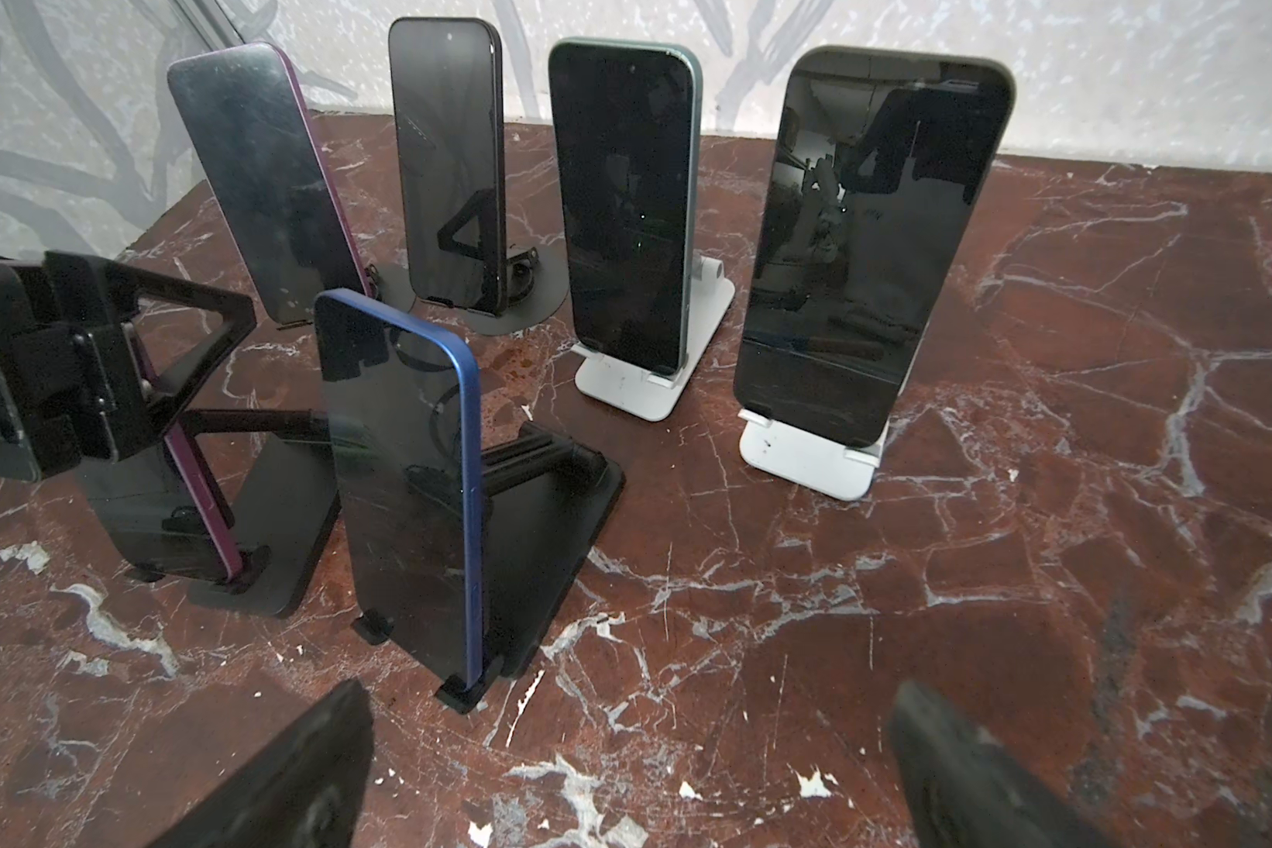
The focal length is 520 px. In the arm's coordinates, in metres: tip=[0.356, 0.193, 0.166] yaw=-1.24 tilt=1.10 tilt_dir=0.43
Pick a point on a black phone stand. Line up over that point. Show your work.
Black phone stand: pixel (280, 516)
Going straight down, the gripper lands at: (703, 768)
Offset right in the picture ≈ -0.243 m
Offset up in the picture ≈ 0.120 m
Picture right, in the arm's axes = (cos(yaw), sin(yaw)) = (cos(-1.24), sin(-1.24)) = (0.325, -0.946)
Picture up, in the arm's axes = (-sin(yaw), cos(yaw)) = (0.946, 0.325)
Move = offset right × picture right + offset up × picture up = -0.243 × (0.325, -0.946) + 0.120 × (0.946, 0.325) = (0.035, 0.269) m
New position = tip + move = (0.356, 0.193) + (0.035, 0.269) = (0.391, 0.462) m
Length of the move = √(0.035² + 0.269²) = 0.271 m
Lined up to begin with (within 0.02 m)? 0.271 ≥ 0.02, so no
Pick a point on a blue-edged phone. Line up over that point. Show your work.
Blue-edged phone: pixel (406, 485)
Going straight down, the gripper lands at: (703, 768)
Offset right in the picture ≈ -0.089 m
Offset up in the picture ≈ 0.073 m
Picture right, in the arm's axes = (cos(yaw), sin(yaw)) = (cos(-1.24), sin(-1.24)) = (0.325, -0.946)
Picture up, in the arm's axes = (-sin(yaw), cos(yaw)) = (0.946, 0.325)
Move = offset right × picture right + offset up × picture up = -0.089 × (0.325, -0.946) + 0.073 × (0.946, 0.325) = (0.040, 0.108) m
New position = tip + move = (0.356, 0.193) + (0.040, 0.108) = (0.396, 0.301) m
Length of the move = √(0.040² + 0.108²) = 0.115 m
Lined up to begin with (within 0.02 m)? 0.115 ≥ 0.02, so no
